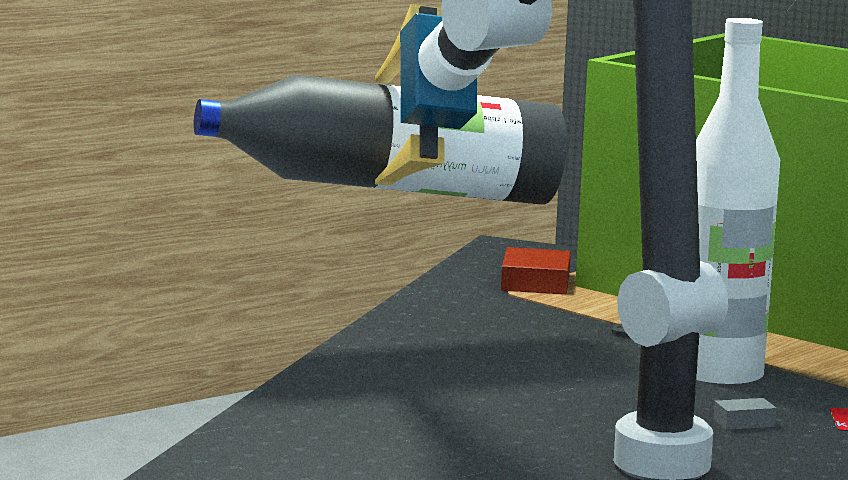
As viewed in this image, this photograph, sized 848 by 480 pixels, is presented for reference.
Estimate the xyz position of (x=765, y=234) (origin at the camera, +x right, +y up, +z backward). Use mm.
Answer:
(283, 5, -1868)

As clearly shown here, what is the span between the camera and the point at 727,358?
1.883 meters

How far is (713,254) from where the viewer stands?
6.118 feet

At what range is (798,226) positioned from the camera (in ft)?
6.552

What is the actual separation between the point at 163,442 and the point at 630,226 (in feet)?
8.148

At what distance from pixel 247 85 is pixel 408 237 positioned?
566mm

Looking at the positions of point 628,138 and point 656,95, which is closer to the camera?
point 656,95

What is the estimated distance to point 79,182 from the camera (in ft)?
14.532

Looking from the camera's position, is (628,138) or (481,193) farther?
(628,138)

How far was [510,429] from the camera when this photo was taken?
5.762ft

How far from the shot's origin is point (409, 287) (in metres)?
2.144

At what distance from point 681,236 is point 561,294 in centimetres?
51.4

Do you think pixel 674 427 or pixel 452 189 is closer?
pixel 674 427

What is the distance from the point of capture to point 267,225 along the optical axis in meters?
4.722

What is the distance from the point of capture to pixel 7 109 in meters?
4.300

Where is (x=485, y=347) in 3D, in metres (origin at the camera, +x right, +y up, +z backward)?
(0.054, -0.094, -1.965)

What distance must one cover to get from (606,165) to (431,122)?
39.0 centimetres
